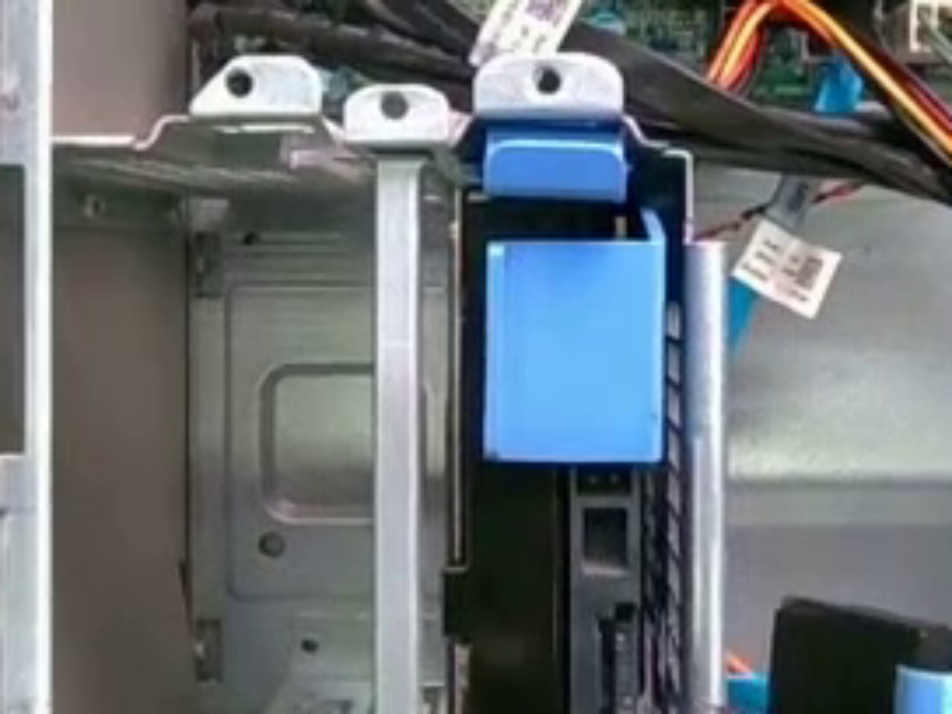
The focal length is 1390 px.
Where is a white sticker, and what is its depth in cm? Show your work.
Location: (778, 264)
Endpoints: (744, 249), (826, 288)
Apparent size = √((826 - 744)² + (288 - 249)²) = 91 px
Real size ≈ 1.8 cm
Depth = focal length × real size / apparent size = 1390 × 1.8 / 91 = 27.5 cm
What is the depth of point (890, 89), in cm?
25.4
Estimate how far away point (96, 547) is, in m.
0.236
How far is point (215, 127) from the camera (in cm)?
17.1
